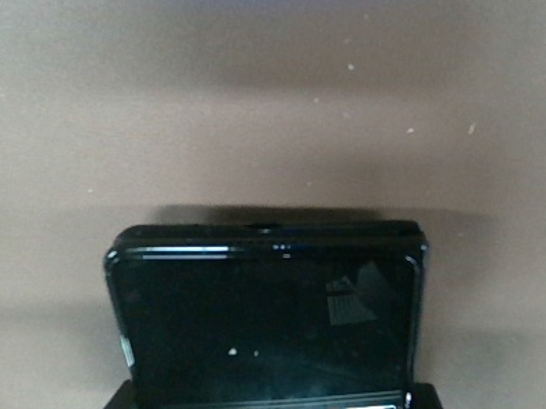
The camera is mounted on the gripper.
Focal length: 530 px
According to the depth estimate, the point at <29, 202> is 14 centimetres from the camera.
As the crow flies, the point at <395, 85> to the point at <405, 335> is 6 centimetres.
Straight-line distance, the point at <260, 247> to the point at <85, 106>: 5 centimetres.
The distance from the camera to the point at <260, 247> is 11 centimetres.
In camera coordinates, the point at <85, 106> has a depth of 13 centimetres.
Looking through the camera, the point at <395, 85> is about 11 centimetres away.
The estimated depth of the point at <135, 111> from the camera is 12 centimetres.
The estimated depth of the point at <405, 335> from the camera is 12 centimetres.
